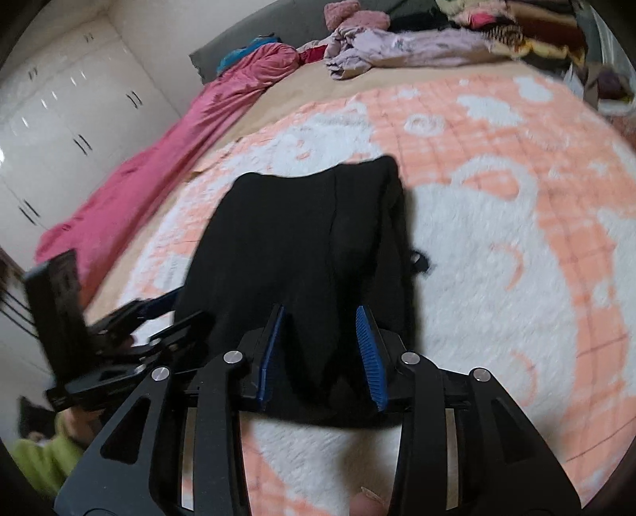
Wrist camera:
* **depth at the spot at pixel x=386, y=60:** 532 millimetres.
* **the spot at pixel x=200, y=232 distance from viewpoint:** 362 millimetres.
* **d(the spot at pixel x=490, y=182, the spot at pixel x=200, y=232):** 399 millimetres.
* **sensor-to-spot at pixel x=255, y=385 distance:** 64 millimetres.
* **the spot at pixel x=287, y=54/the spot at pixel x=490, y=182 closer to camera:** The spot at pixel x=490, y=182.
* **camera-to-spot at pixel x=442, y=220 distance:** 195 millimetres.
